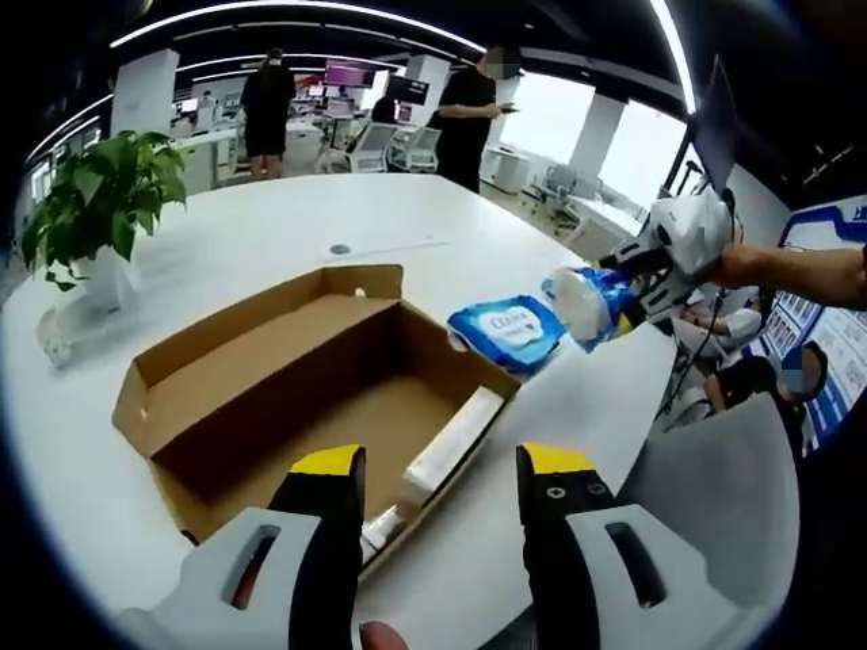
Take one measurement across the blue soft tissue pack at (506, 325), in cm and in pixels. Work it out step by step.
Actual size ≈ 12.9 cm
Endpoints: (477, 303), (548, 356)
Apparent size = √((548 - 477)² + (356 - 303)²) = 89 px
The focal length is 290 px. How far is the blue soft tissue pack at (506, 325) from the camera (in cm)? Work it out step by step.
Depth = focal length · actual size / apparent size = 290 · 12.9 / 89 = 42.0 cm
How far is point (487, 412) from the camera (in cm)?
24.9
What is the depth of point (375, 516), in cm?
20.6
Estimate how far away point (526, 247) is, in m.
0.757
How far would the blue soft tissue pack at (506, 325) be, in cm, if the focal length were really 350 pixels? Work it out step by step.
Depth = focal length · actual size / apparent size = 350 · 12.9 / 89 = 50.7 cm
